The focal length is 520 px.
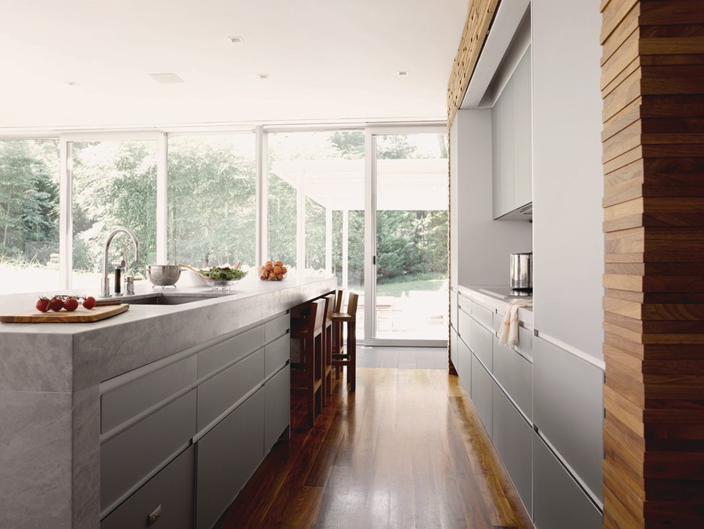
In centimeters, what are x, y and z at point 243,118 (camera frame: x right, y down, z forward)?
(-130, -175, 628)

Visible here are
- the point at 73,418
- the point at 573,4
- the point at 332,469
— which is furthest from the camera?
the point at 332,469

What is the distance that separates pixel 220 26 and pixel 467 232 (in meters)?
2.61

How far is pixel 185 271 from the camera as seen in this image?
24.4ft

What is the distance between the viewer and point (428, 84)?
509 centimetres

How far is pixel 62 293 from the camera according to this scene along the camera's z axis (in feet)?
7.84

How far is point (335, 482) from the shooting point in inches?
97.7

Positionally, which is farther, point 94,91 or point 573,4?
point 94,91

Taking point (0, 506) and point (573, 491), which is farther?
point (573, 491)

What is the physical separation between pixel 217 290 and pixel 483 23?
2.16 metres

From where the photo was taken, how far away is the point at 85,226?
6.88m

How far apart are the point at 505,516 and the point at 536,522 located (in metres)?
0.25

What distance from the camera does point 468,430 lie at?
10.7 ft

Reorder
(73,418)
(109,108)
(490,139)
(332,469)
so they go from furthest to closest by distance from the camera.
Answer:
(109,108)
(490,139)
(332,469)
(73,418)

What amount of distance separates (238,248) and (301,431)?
3.81 meters

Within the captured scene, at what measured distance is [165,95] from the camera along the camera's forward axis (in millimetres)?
5457

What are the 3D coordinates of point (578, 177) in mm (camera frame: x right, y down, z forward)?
(653, -251, 1506)

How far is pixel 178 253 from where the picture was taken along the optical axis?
266 inches

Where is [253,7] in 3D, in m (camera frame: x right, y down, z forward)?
(-0.68, -1.79, 3.63)

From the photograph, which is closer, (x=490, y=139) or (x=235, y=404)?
(x=235, y=404)

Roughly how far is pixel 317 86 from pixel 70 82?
7.88ft

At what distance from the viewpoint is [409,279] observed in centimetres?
643

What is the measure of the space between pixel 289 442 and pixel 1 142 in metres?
6.52
